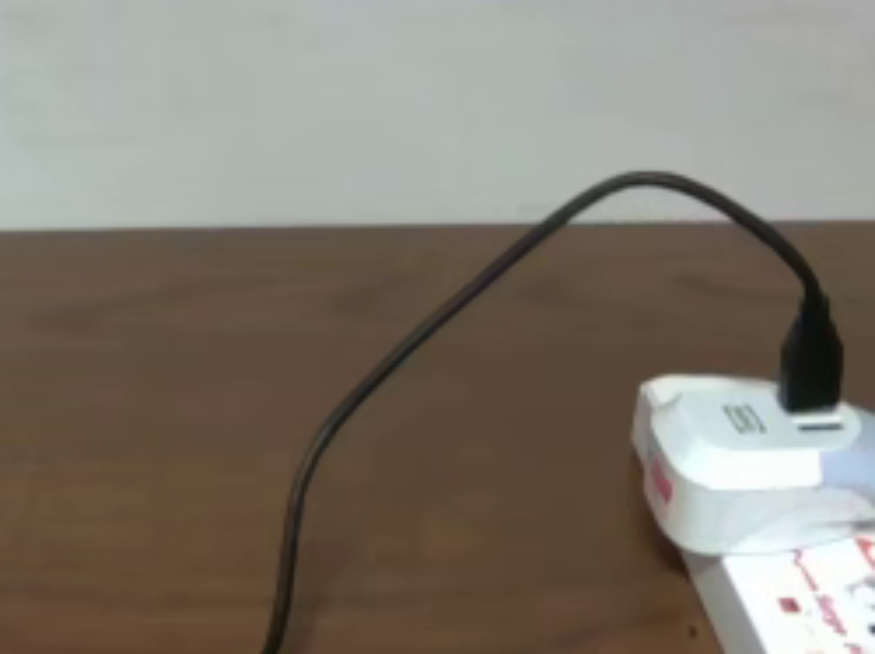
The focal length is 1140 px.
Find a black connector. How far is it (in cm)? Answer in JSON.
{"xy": [813, 361], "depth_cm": 33.4}
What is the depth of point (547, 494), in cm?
40.4
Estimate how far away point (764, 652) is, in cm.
30.2
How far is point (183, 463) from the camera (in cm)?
42.8
